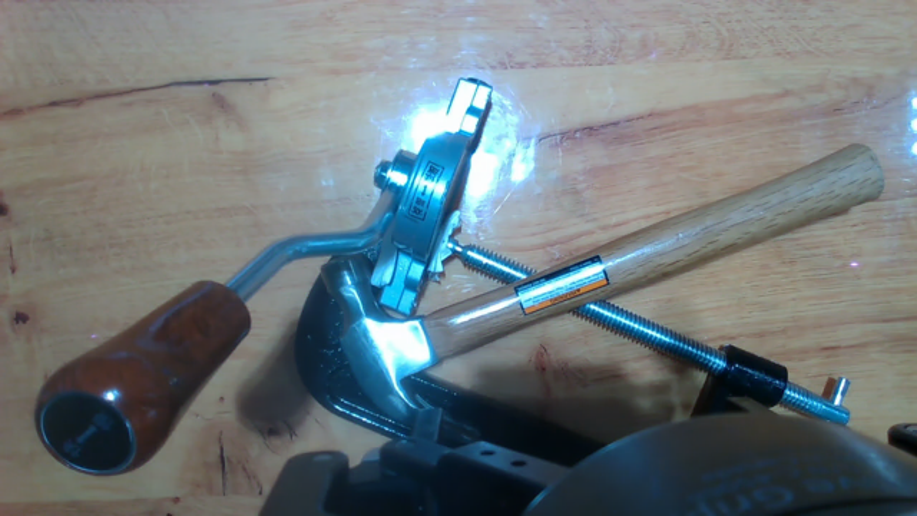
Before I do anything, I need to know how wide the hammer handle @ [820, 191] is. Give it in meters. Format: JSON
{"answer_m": 0.032}
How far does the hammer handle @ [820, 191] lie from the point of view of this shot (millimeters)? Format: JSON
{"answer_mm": 384}
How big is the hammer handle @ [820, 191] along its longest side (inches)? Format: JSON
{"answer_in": 11.1}
